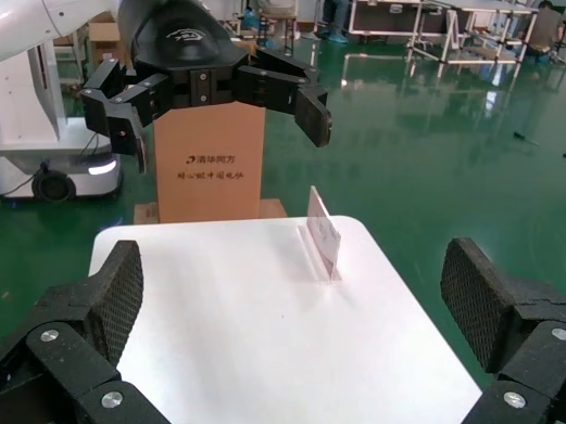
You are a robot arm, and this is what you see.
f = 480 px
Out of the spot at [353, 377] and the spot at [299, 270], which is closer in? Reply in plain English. The spot at [353, 377], I think.
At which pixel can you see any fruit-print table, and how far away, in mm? I can't see the fruit-print table here.
